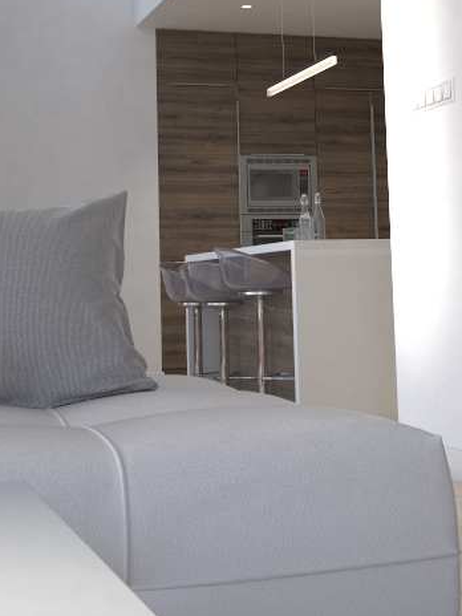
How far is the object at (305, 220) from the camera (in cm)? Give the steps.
Edge pixels: (303, 194), (303, 240)
Physical span ≈ 23.1 cm
Span in the image = 240 - 194 = 46 px
Focal length ≈ 1180 px
Distance = focal length × physical span / span in the image = 1180 × 23.1 / 46 = 592.6 cm
